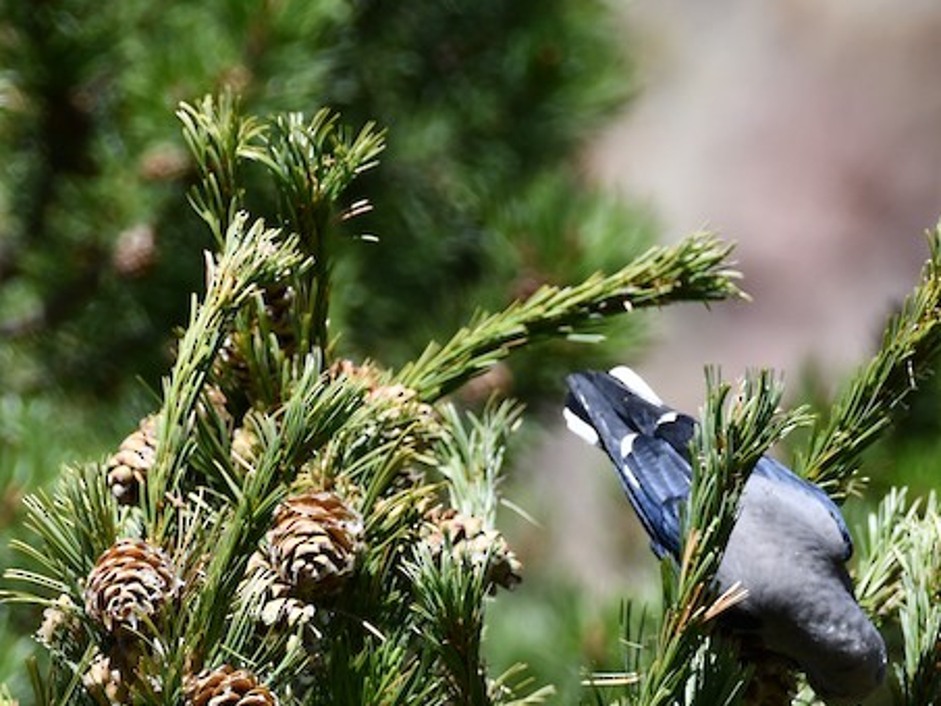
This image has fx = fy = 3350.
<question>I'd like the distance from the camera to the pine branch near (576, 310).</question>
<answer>around 1.73 m</answer>
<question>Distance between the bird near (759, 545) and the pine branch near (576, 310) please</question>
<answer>around 0.17 m</answer>
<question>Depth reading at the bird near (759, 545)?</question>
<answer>around 1.65 m</answer>
